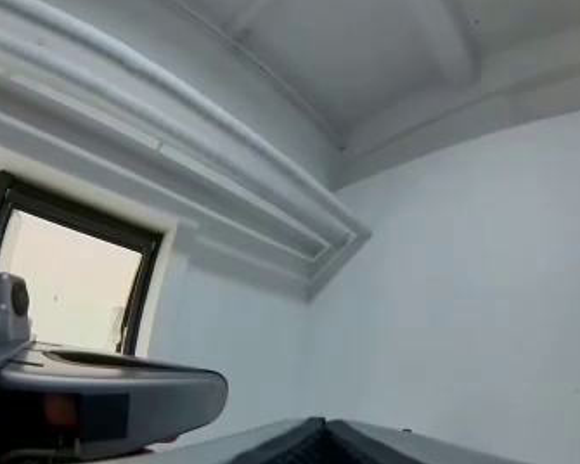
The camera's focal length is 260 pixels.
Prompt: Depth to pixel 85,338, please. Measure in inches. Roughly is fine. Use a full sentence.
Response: In camera coordinates, pixel 85,338 has a depth of 52 inches.

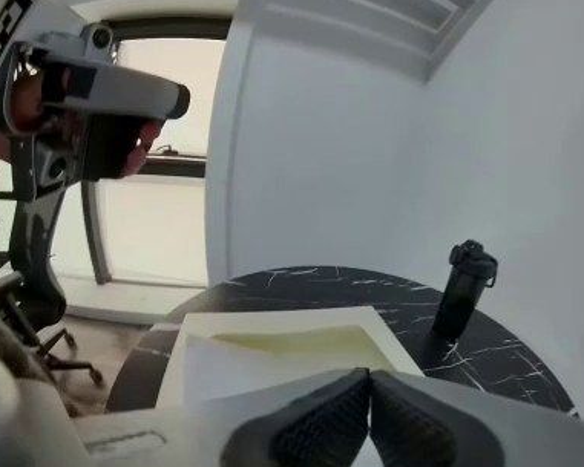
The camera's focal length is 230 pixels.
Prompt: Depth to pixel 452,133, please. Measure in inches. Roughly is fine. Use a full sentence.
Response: In camera coordinates, pixel 452,133 has a depth of 34 inches.

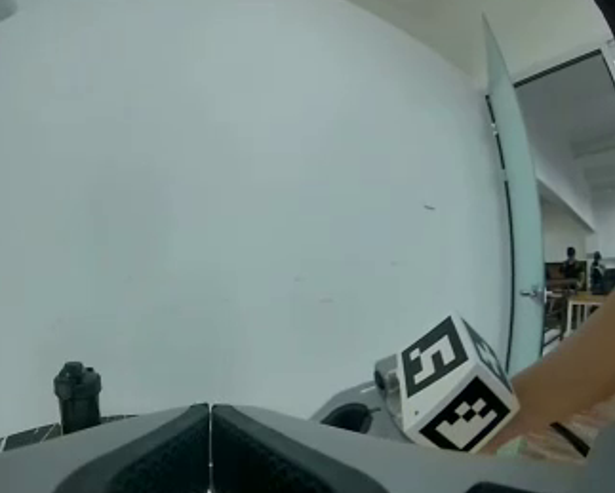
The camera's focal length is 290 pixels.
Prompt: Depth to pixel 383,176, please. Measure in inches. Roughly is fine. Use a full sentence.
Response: In camera coordinates, pixel 383,176 has a depth of 53 inches.

